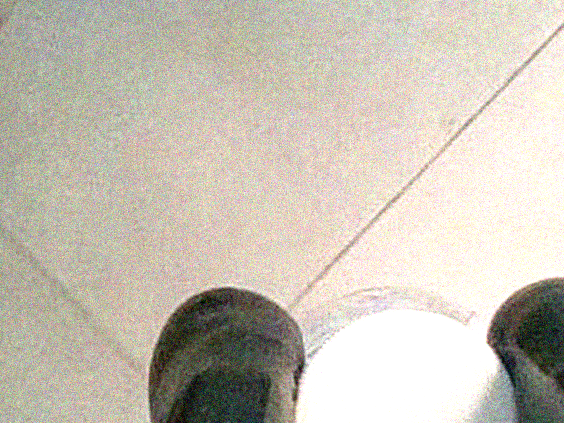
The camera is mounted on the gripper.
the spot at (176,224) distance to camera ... 67.4 centimetres
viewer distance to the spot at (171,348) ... 8.9 centimetres
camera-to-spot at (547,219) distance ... 59.7 centimetres
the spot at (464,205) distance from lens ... 61.4 centimetres
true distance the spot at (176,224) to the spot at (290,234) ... 9.8 centimetres
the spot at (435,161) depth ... 61.8 centimetres
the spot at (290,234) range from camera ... 65.0 centimetres
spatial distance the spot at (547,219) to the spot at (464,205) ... 6.5 centimetres
